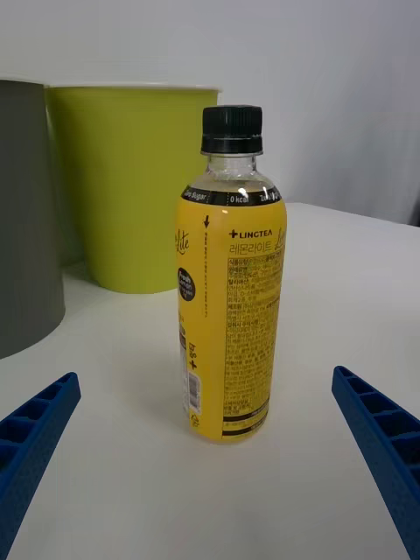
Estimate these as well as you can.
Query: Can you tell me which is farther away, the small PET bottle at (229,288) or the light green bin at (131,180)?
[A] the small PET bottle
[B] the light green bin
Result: [B]
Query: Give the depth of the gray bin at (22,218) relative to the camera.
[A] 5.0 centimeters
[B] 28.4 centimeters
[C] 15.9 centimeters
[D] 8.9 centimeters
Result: [B]
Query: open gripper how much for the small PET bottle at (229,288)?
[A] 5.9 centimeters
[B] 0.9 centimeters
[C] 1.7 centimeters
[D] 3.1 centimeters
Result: [A]
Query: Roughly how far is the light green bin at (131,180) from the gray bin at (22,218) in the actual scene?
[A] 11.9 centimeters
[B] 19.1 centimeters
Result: [A]
